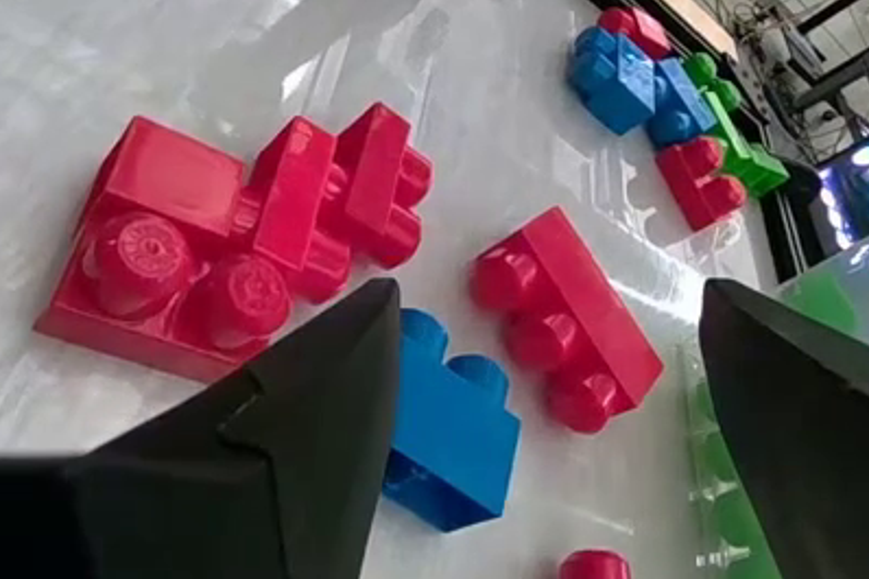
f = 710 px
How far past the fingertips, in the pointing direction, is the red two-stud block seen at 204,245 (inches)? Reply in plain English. The forward distance from the fingertips along the gripper's axis to the red two-stud block seen at 204,245 is 4.2 inches.
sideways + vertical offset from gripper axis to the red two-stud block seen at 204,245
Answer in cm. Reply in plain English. The sideways and vertical offset from the gripper's axis to the red two-stud block seen at 204,245 is 9.8 centimetres to the left and 3.6 centimetres down.
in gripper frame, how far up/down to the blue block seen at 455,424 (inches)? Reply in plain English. The TCP, moving up or down in the gripper's frame to center on the blue block seen at 455,424, needs to go 4.0 inches down.
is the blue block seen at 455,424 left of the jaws Yes.
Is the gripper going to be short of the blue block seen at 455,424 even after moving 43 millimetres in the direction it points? Yes.
